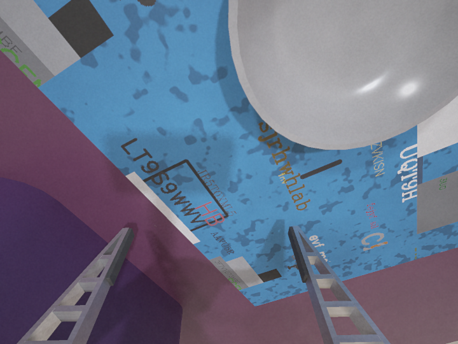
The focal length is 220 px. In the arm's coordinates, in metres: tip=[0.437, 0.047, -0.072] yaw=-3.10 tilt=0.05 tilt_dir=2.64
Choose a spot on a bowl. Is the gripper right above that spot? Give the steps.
Bowl: at (345, 65)
Going straight down, the gripper lands at: (211, 213)
Offset right in the picture ≈ 0.067 m
Offset up in the picture ≈ 0.097 m
Picture right, in the arm's axes = (cos(yaw), sin(yaw)) = (cos(-3.10), sin(-3.10)) = (-0.999, -0.042)
Picture up, in the arm's axes = (-sin(yaw), cos(yaw)) = (0.042, -0.999)
Move = offset right · picture right + offset up · picture up = 0.067 · (-0.999, -0.042) + 0.097 · (0.042, -0.999) = (-0.063, -0.100) m
Goal = tip + move = (0.437, 0.047) + (-0.063, -0.100) = (0.374, -0.053) m
Distance to move = √((-0.063)² + (-0.100)²) = 0.118 m
Lined up (within 0.02 m)? 0.118 ≥ 0.02, so no
